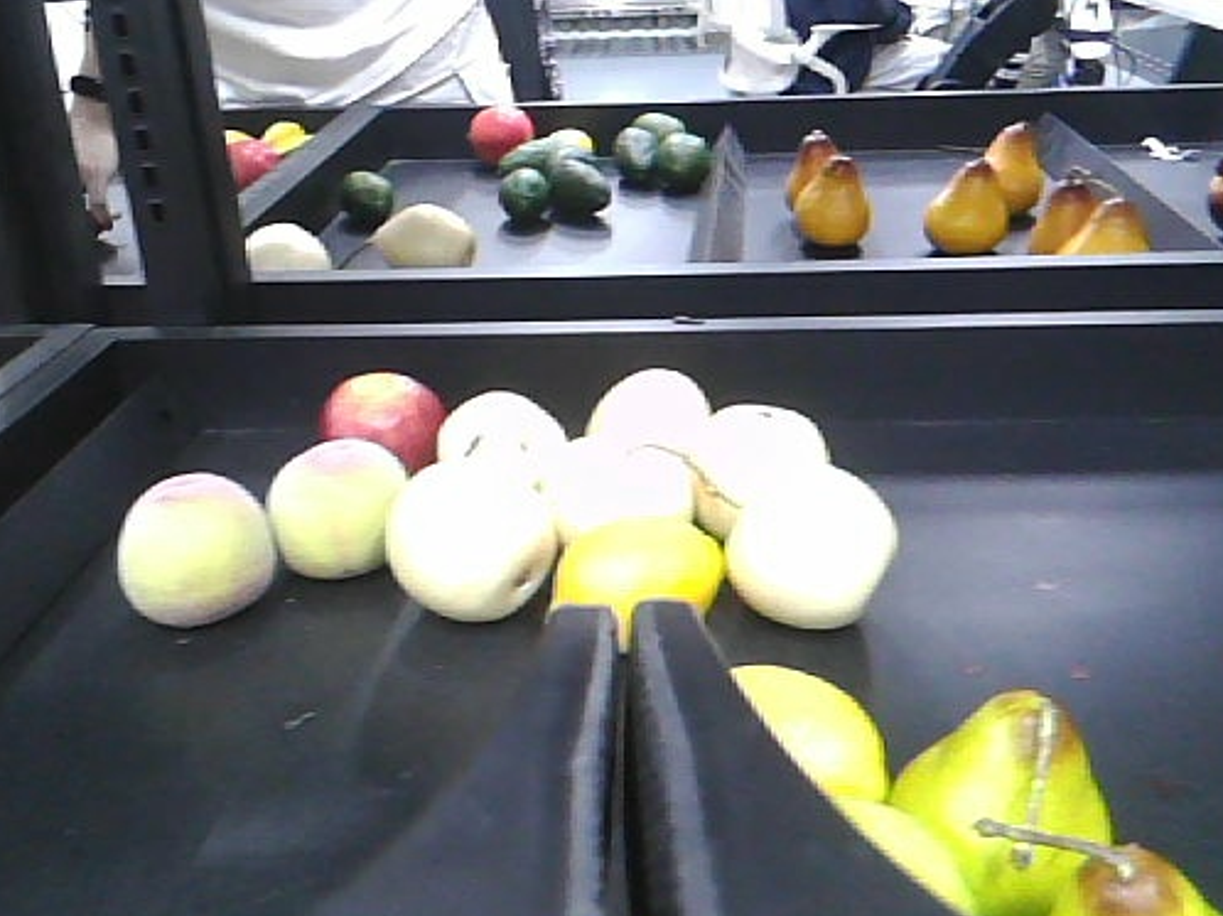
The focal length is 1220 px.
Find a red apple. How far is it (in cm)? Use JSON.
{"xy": [502, 126], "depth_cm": 151.7}
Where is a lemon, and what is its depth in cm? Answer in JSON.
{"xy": [823, 728], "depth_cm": 45.9}
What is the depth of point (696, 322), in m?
0.834
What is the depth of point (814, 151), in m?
1.246
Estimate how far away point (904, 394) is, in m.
0.831
